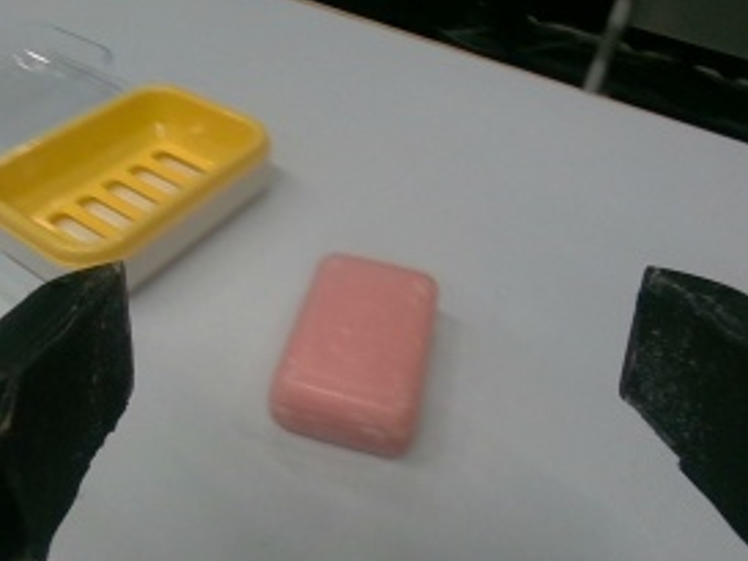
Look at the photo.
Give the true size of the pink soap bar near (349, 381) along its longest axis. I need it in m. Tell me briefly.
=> 0.075 meters.
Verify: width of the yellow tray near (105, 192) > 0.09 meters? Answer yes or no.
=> Yes.
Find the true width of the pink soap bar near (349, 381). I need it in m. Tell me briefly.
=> 0.049 meters or so.
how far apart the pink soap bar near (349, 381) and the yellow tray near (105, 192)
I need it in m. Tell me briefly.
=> Around 0.173 meters.
